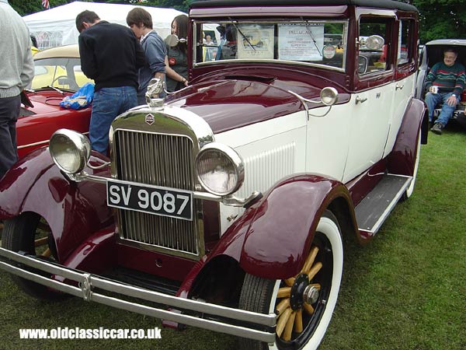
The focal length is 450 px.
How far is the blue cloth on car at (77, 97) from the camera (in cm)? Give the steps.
Endpoints: (60, 106), (94, 84)
Physical span ≈ 41.2 cm
Span in pixels = √((94 - 60)² + (106 - 84)²) = 40 px
Distance = focal length · physical span / span in pixels = 450 · 41.2 / 40 = 463.5 cm
